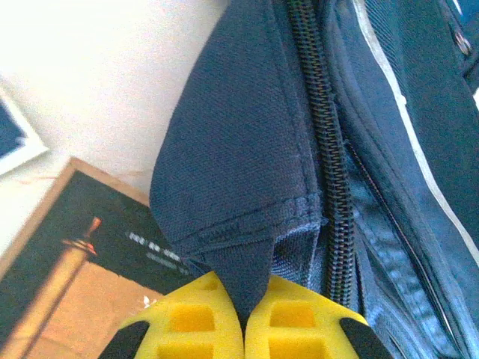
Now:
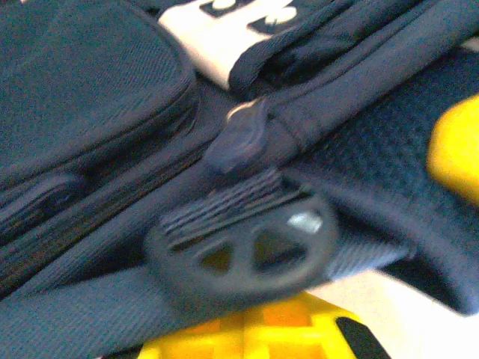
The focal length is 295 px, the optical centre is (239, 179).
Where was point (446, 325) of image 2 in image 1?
out of view
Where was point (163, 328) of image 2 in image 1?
on the gripper
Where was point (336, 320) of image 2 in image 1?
on the gripper
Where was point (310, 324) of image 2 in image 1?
on the gripper
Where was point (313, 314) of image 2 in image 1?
on the gripper
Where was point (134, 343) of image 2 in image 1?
on the gripper
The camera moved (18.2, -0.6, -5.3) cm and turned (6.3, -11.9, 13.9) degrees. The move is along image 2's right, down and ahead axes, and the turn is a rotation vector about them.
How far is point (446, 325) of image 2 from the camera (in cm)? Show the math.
Same point in image 1: out of view, so can't triangulate
Depth by eye: about 26.8 cm
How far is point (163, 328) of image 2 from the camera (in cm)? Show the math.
Same point in image 1: it moves with the camera, so can't triangulate
Depth by eye: about 6.0 cm
